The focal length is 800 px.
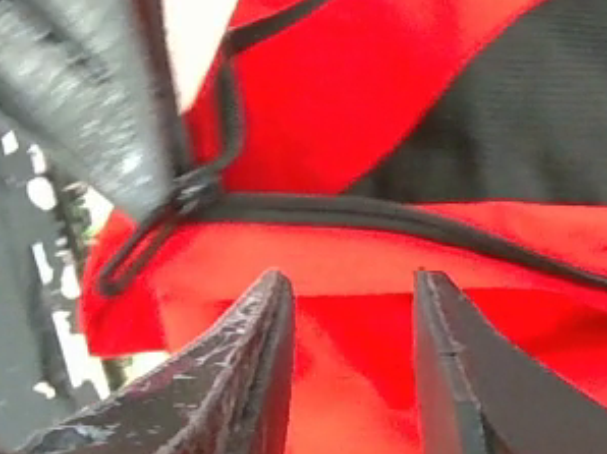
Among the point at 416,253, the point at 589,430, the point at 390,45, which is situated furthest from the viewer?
the point at 390,45

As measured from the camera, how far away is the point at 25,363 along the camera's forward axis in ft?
0.94

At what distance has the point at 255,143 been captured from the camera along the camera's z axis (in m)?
0.28

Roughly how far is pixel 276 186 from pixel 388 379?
8.7 centimetres

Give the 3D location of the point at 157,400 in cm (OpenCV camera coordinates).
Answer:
(-1.6, 1.9, 8.9)

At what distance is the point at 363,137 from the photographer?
272mm

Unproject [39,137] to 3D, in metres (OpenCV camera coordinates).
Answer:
(-0.059, -0.020, 0.185)

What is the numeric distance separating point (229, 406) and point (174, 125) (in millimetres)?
95

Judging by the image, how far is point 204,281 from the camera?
0.20m

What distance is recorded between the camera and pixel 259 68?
288mm

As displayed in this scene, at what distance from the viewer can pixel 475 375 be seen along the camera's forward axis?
92mm

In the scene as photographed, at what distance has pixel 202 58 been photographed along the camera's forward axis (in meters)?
0.30

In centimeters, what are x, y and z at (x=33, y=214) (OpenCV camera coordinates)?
(-9.6, -0.5, 29.5)

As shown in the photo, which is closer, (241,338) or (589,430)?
(589,430)

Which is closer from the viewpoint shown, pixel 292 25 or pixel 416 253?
pixel 416 253

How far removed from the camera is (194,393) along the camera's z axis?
90mm

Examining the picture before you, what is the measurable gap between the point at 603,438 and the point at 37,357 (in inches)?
9.68

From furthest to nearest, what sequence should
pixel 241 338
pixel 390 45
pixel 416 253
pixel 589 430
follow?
1. pixel 390 45
2. pixel 416 253
3. pixel 241 338
4. pixel 589 430

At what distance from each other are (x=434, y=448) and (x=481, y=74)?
17.4 centimetres

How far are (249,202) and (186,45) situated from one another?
0.14m

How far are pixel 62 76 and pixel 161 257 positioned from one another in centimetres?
4.6

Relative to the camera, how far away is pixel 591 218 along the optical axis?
0.741 ft
